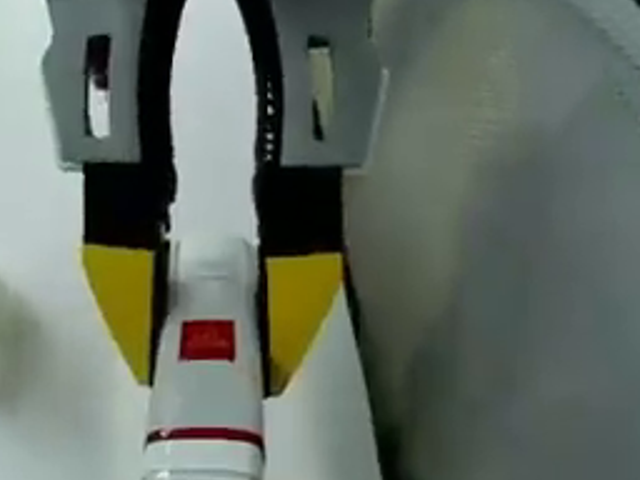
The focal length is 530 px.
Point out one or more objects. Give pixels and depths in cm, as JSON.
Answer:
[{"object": "white bottle", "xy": [203, 426], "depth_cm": 11.4}]

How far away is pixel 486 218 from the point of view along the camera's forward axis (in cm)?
26.4

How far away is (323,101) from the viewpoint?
133mm

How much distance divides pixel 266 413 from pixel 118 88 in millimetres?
197

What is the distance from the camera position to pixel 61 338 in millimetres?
279

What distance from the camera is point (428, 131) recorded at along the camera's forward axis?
0.297m

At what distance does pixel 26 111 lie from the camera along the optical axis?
0.382 meters

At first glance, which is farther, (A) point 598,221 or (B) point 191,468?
(A) point 598,221

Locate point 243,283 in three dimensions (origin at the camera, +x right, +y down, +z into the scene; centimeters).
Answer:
(-2.3, 1.3, 15.8)

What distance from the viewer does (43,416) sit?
25.3 centimetres

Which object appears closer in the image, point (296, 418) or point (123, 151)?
point (123, 151)

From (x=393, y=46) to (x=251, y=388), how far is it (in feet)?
0.781

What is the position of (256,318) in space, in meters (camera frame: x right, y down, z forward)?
(-0.018, 0.022, 0.150)

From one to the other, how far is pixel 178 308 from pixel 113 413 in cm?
15.7

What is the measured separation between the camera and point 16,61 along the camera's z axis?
420mm

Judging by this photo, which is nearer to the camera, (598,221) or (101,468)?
(598,221)

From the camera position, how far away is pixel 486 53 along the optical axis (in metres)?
0.254

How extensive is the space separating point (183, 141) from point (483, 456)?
28.3 cm
